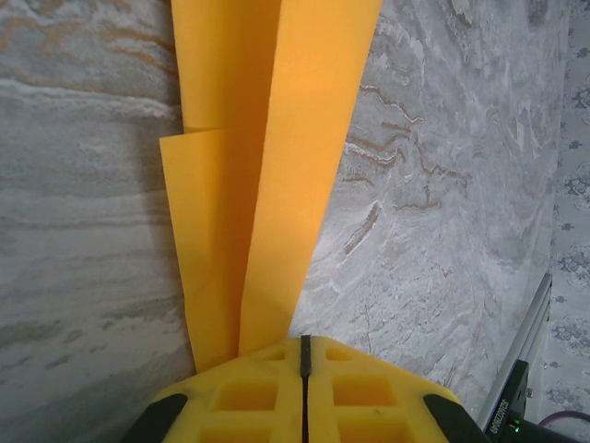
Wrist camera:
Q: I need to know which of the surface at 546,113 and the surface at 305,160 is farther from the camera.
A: surface at 546,113
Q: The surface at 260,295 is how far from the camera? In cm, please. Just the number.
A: 8.0
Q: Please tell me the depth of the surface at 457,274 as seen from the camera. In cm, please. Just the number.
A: 20.1
